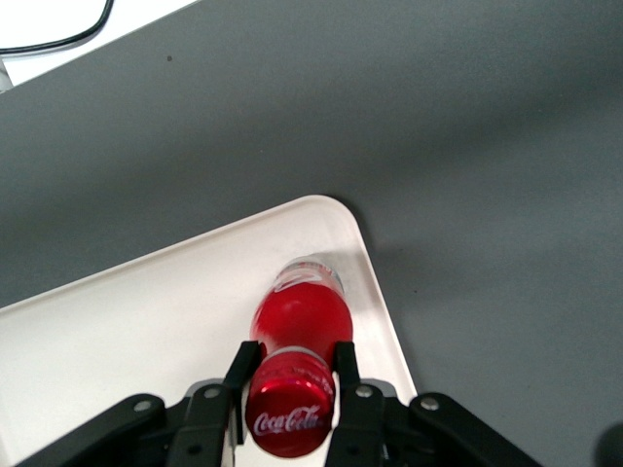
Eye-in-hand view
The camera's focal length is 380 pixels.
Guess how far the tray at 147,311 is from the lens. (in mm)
307
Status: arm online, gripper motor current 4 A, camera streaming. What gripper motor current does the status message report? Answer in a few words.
4 A
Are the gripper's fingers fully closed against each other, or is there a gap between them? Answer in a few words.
Partly open, with a gap between them
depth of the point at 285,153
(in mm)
296
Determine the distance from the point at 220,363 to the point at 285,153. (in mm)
178
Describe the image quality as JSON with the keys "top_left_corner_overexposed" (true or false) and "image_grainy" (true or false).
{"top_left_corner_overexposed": true, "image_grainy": true}
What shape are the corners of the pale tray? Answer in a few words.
Rounded
